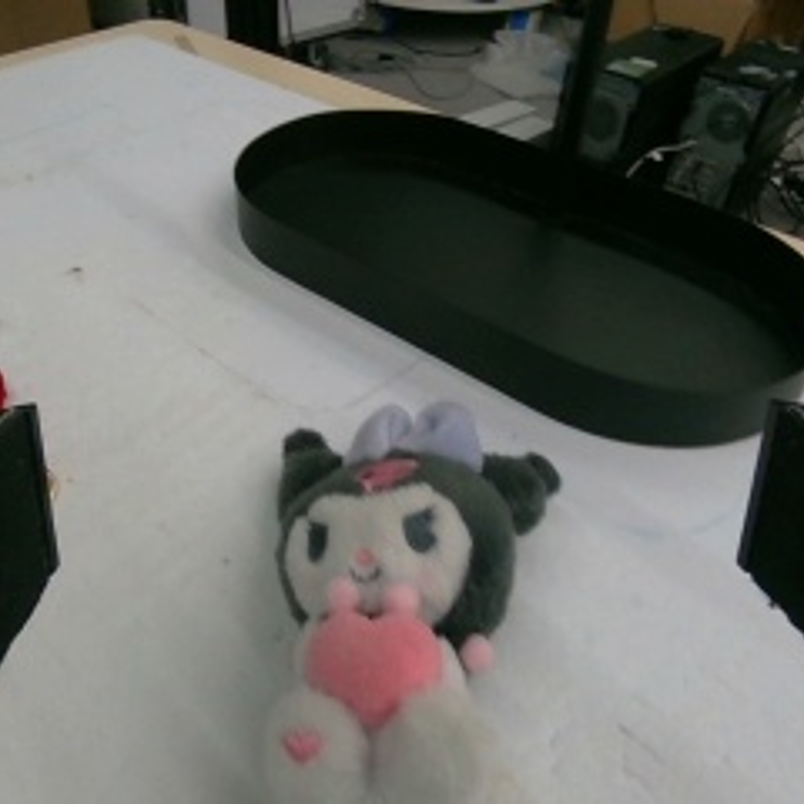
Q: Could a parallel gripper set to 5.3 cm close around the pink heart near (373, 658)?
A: Yep
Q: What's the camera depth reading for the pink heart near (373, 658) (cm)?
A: ~15.6 cm
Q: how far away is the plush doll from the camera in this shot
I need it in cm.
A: ~18.4 cm
